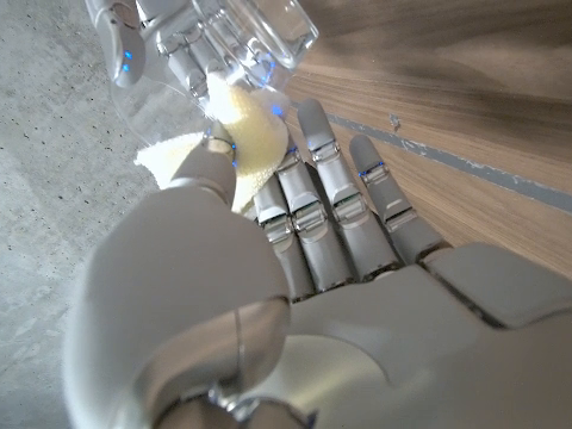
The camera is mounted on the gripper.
Is the surface at (10,412) in front of the surface at (325,147), as seen from the camera? Write 1 for yes and 0 for no.
0
Is the surface at (508,291) in front of the surface at (487,169), as seen from the camera? Write 1 for yes and 0 for no.
1
Is the surface at (10,361) in front of the surface at (440,297), as seen from the camera? Write 1 for yes and 0 for no.
0
Where along the depth axis is the surface at (511,395), counting from the camera (cm)?
In this image, the depth of the surface at (511,395) is roughly 4.6 centimetres.
Find the distance between the surface at (487,169) and the surface at (511,395). [cm]
The direct distance between the surface at (487,169) and the surface at (511,395) works out to 21.8 centimetres.
